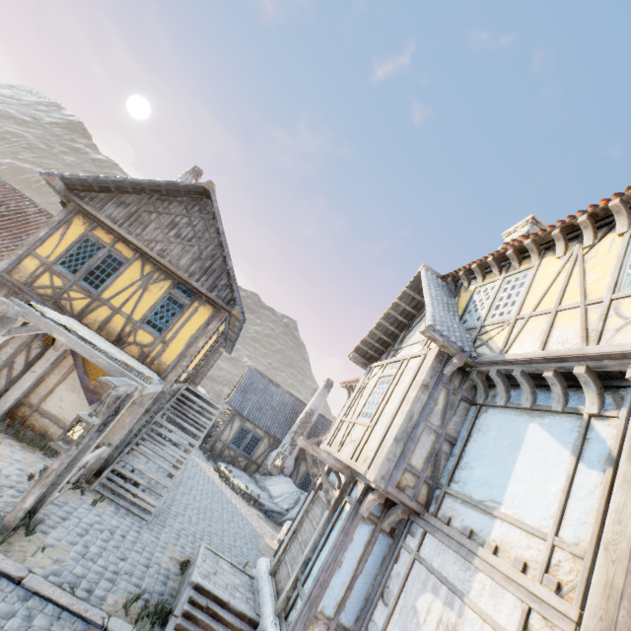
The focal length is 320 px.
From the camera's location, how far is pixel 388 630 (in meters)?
5.00

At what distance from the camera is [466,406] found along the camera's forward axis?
6523 mm

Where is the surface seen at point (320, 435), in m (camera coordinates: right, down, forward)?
(0.38, 8.44, 22.23)

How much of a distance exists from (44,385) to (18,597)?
5884 millimetres

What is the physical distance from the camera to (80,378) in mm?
9008

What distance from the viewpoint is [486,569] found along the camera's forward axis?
4.31 metres

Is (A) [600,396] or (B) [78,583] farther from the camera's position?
(B) [78,583]

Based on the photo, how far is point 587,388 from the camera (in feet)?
14.8

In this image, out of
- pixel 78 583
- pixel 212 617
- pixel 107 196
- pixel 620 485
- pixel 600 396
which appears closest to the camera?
pixel 620 485

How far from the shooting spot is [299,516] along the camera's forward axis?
800cm

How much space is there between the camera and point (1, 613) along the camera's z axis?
4188 millimetres

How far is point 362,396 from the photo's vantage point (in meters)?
9.19

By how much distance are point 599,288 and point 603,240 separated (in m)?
1.20

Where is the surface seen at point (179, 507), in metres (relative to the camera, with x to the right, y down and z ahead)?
(-4.47, 6.33, 10.41)

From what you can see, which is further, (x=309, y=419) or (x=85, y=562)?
(x=309, y=419)

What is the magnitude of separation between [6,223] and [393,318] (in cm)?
1581

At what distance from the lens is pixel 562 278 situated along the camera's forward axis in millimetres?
5770

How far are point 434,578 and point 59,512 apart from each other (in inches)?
293

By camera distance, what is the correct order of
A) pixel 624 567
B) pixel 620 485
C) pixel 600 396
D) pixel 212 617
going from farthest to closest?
pixel 212 617 → pixel 600 396 → pixel 620 485 → pixel 624 567

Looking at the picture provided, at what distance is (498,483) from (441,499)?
1.14 m

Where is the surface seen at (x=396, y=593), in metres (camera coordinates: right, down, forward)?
(1.35, 4.62, 5.25)

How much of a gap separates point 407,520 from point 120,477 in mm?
8329

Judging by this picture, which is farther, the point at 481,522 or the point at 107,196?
the point at 107,196
